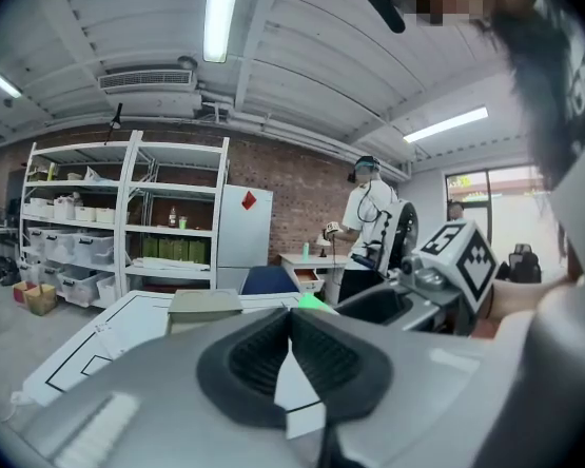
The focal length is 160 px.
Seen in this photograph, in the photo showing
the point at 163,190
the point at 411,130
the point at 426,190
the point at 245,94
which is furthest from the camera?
the point at 426,190

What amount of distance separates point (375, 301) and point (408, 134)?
8.387 feet

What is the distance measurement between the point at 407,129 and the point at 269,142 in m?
2.221

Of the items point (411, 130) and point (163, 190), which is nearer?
point (163, 190)

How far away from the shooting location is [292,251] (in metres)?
2.474

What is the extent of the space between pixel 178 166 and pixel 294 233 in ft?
6.281

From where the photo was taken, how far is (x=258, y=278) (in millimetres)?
1122

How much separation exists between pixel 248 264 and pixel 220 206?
2.134ft

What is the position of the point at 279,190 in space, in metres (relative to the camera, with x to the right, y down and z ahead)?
(-0.187, -0.656, 2.319)

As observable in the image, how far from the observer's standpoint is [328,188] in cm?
265.6

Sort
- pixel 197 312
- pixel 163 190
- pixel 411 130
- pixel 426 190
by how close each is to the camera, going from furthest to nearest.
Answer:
pixel 426 190
pixel 411 130
pixel 163 190
pixel 197 312

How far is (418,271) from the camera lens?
0.547 ft

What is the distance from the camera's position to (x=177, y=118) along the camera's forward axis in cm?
152.5

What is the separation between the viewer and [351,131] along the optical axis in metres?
2.336

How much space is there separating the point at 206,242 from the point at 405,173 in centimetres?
413.6

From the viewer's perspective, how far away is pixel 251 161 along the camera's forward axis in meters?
2.117

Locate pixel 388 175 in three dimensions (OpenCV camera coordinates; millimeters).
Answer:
(2124, -1274, 3112)

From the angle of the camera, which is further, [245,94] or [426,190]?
[426,190]

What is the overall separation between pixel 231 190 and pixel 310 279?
134.2 cm

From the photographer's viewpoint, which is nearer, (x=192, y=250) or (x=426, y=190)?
(x=192, y=250)

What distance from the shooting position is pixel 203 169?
1.837 m

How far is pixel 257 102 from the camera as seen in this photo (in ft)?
5.887

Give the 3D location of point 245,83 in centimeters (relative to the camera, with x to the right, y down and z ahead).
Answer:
(-50.7, -166.9, 131.0)
